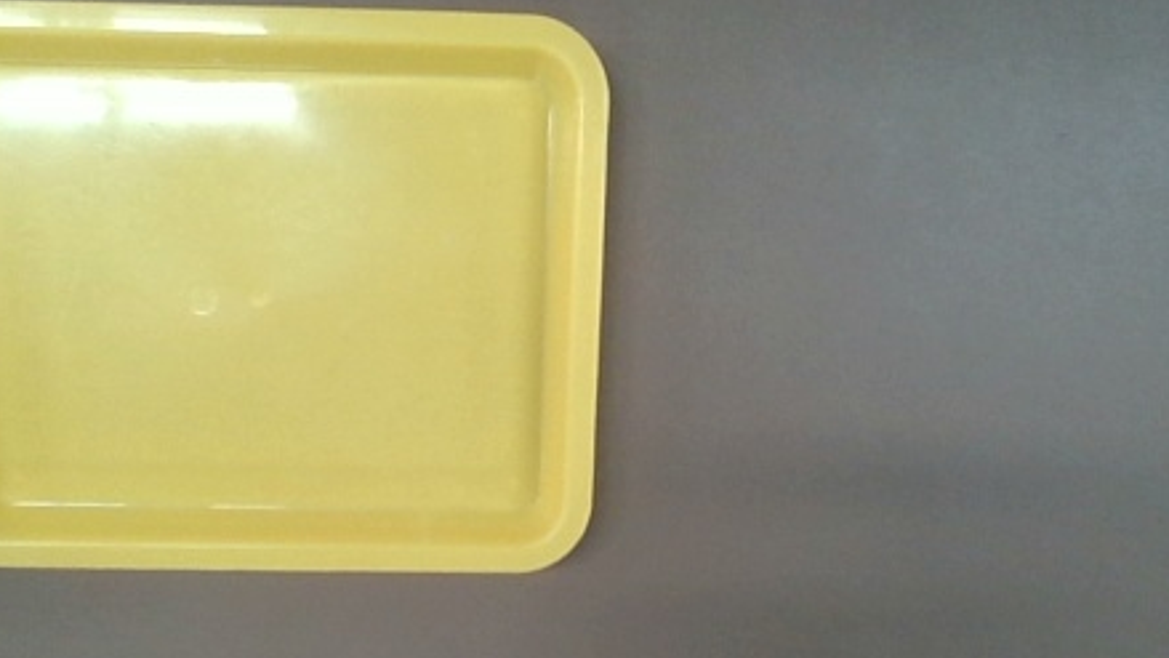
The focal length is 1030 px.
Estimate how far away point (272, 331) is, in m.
0.52
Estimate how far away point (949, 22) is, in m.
0.50
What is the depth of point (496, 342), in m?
0.53
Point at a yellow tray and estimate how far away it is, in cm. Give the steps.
Position in the image: (246, 270)
Edges: (234, 565), (240, 8)
Span in the image = √((240 − 234)² + (565 − 8)²) = 557 px
Physical span ≈ 26.4 cm
Distance = focal length × physical span ÷ span in the image = 1030 × 26.4 ÷ 557 = 48.8 cm
